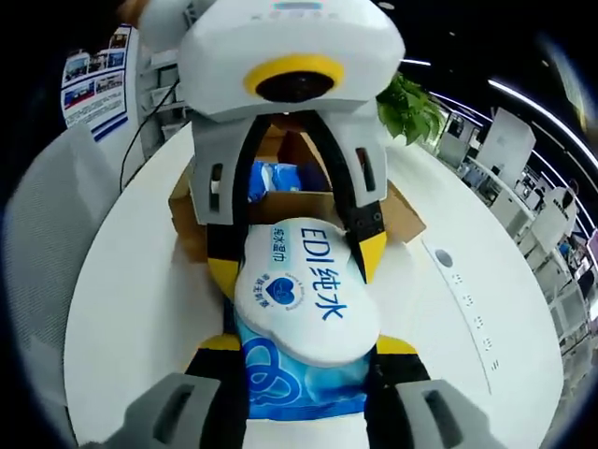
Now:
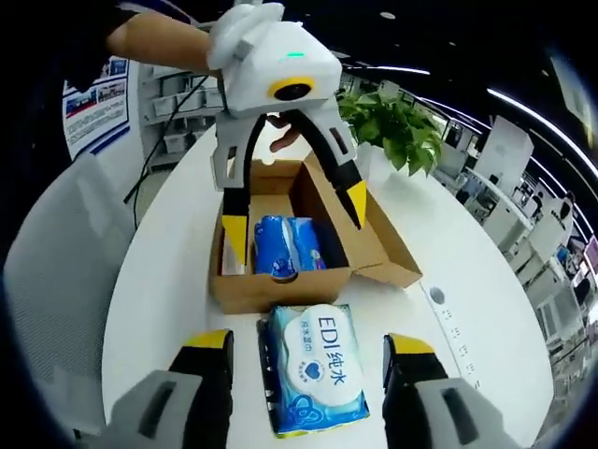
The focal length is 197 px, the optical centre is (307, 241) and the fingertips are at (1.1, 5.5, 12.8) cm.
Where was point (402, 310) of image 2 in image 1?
[404, 267]
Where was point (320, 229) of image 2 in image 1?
[304, 172]
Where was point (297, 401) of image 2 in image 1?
[249, 351]
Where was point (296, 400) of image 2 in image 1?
[247, 348]
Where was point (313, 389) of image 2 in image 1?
[280, 323]
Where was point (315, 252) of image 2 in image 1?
[295, 188]
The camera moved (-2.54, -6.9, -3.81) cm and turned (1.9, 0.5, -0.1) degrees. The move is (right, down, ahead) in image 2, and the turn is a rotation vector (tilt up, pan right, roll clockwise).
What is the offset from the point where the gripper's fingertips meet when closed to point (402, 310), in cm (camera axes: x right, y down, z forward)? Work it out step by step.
Same point in image 1: (404, 267)
Lens distortion: too large to triangulate
Depth by eye ≈ 29.1 cm
Right of the camera ≈ 15.9 cm
Down from the camera ≈ 11.5 cm
From the fingertips = (right, down, depth) - fingertips = (15.9, 11.5, 29.1) - (1.1, 5.5, 12.8) = (14.8, 6.0, 16.3) cm
Is that point where the fingertips would close? no
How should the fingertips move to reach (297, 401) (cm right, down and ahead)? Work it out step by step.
Same point in image 1: (249, 351)
Lens distortion: too large to triangulate
Depth by eye ≈ 13.4 cm
Right of the camera ≈ -0.9 cm
Down from the camera ≈ 14.4 cm
From the fingertips = (right, down, depth) - fingertips = (-0.9, 14.4, 13.4) - (1.1, 5.5, 12.8) = (-2.0, 8.9, 0.6) cm
Is that point where the fingertips would close? no
